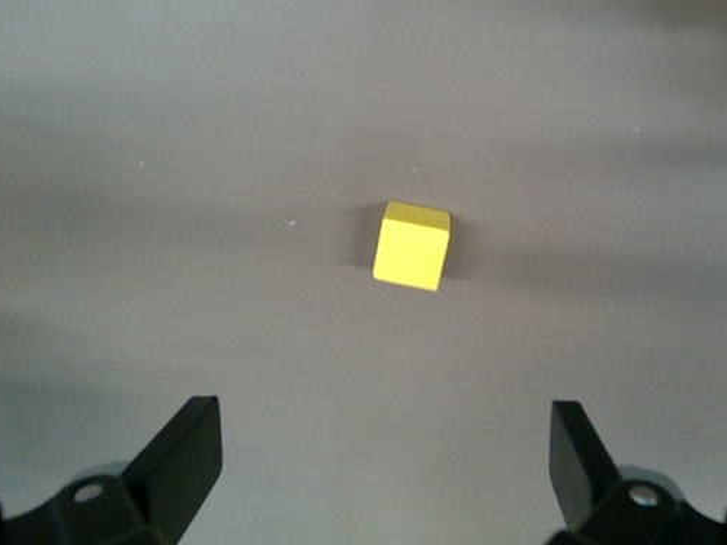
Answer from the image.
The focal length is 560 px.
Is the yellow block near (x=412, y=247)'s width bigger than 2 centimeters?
yes
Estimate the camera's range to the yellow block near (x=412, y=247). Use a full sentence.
Relative to the camera, the yellow block near (x=412, y=247) sits at a depth of 42 centimeters.
